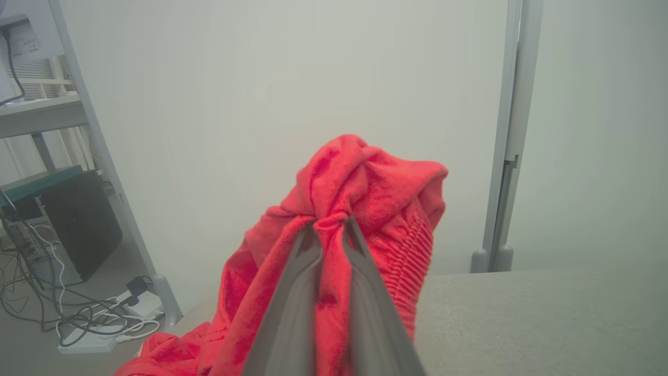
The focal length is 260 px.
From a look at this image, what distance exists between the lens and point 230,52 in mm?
561

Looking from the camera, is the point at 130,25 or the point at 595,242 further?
the point at 595,242

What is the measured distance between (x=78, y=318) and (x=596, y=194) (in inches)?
71.73

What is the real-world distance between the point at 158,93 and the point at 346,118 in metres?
0.448

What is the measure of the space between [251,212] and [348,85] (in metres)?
0.411

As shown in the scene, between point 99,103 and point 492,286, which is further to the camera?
point 99,103

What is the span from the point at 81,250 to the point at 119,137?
1019 millimetres

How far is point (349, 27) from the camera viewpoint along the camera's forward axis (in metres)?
0.542

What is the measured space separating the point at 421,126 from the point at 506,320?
435 millimetres

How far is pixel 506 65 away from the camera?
55.9 centimetres

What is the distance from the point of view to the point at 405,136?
621mm

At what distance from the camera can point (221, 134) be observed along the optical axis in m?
0.628

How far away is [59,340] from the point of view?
0.882 meters

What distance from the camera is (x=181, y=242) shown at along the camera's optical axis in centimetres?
74.1

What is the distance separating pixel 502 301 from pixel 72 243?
1.701 metres

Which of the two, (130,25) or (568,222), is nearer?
(130,25)

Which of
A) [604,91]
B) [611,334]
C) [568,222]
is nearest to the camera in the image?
[611,334]

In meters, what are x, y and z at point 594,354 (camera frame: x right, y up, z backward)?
(0.299, -0.180, -0.276)

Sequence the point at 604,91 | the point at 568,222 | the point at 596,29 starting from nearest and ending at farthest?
the point at 596,29, the point at 604,91, the point at 568,222

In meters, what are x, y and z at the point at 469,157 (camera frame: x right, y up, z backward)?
(0.334, 0.102, -0.636)

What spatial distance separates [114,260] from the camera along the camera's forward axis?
1.415m

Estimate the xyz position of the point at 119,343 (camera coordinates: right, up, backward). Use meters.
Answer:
(-0.768, -0.517, -0.871)

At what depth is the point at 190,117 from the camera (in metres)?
0.612
